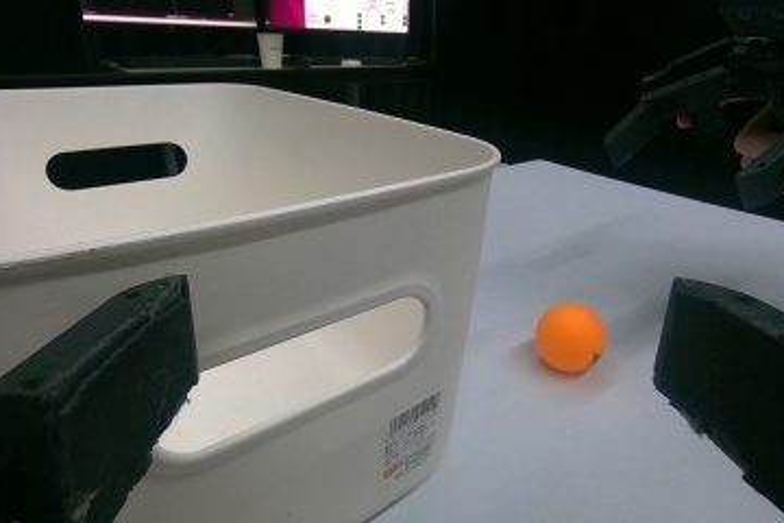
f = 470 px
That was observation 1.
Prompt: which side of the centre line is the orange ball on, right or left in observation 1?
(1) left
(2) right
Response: 2

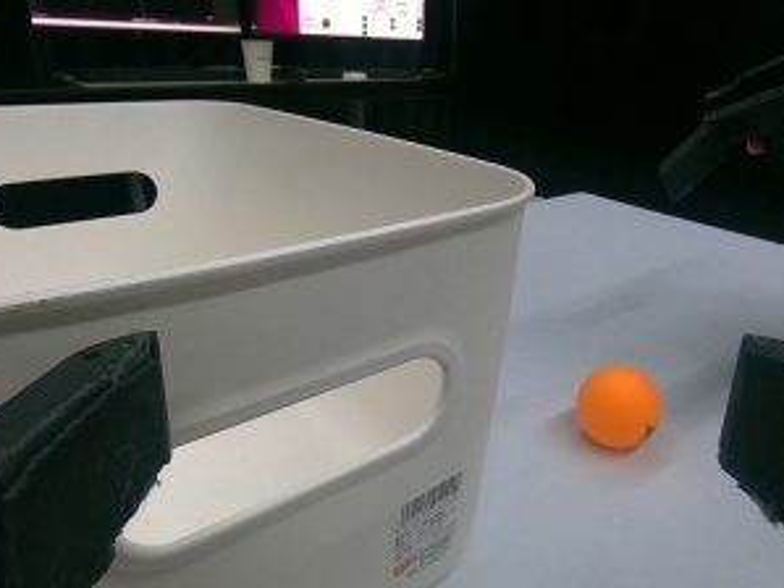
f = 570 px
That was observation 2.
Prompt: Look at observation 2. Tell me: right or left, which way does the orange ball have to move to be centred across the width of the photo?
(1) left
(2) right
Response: 1

